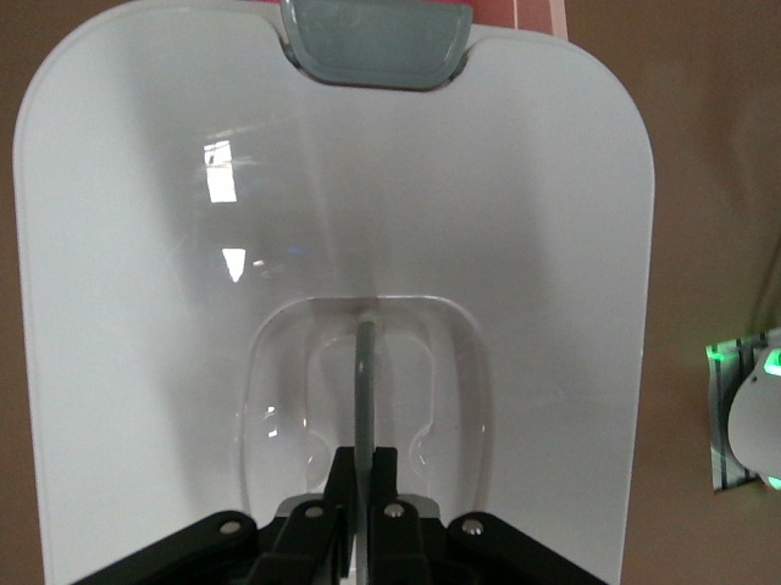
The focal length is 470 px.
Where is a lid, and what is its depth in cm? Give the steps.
Position in the image: (183, 304)
Endpoints: (22, 292), (647, 292)
Apparent span = 647 − 22 = 625 px
Actual span ≈ 23.5 cm
Distance from the camera = focal length × actual span ÷ apparent span = 470 × 23.5 ÷ 625 = 17.7 cm
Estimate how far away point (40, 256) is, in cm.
16.1
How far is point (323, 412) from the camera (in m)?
0.191
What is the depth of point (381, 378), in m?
0.194
